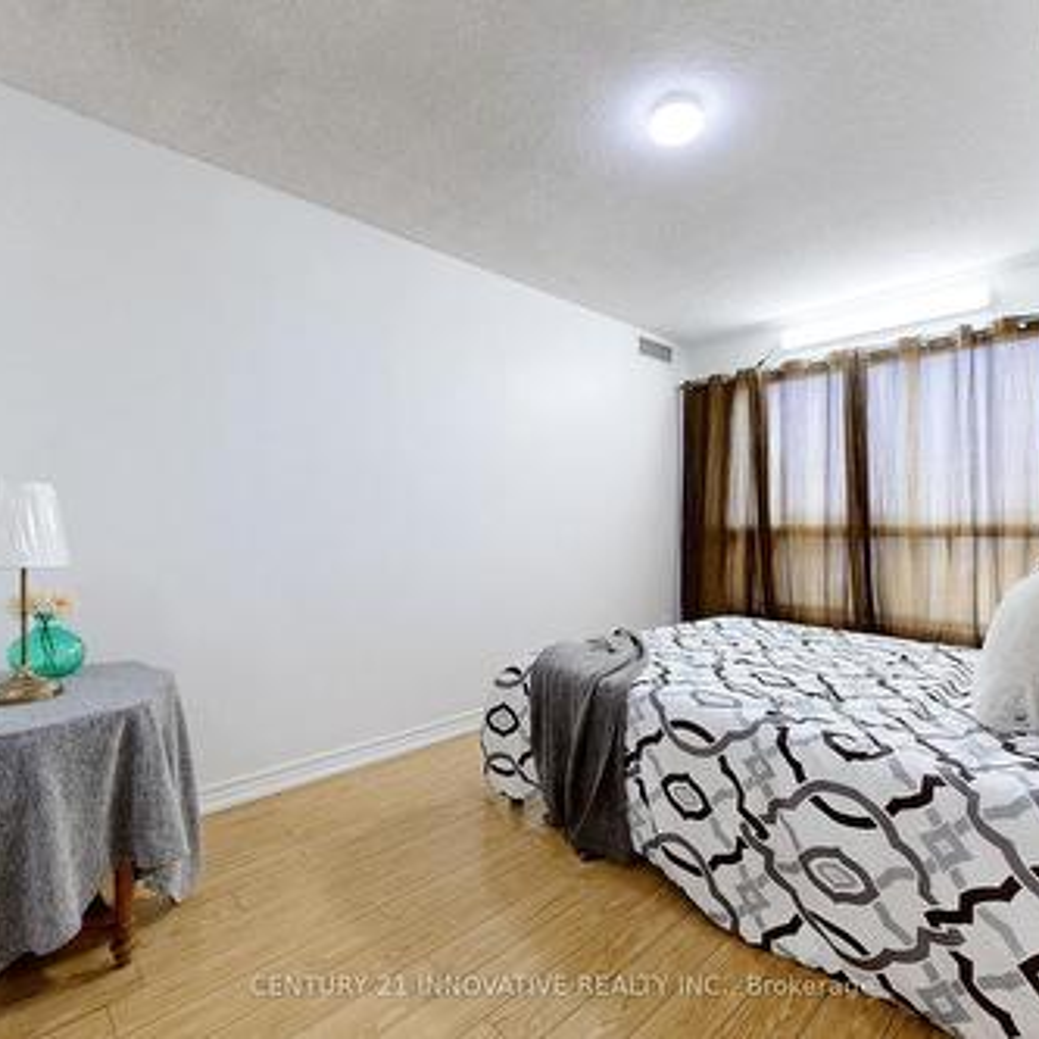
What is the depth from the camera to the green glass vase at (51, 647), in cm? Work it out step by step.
Edge pixels: (7, 650), (86, 650)
True size across the view ~ 22.3 cm
Size in pixels = 86 - 7 = 79 px
Focal length ~ 590 px
Distance = focal length * true size / size in pixels = 590 * 22.3 / 79 = 166.5 cm
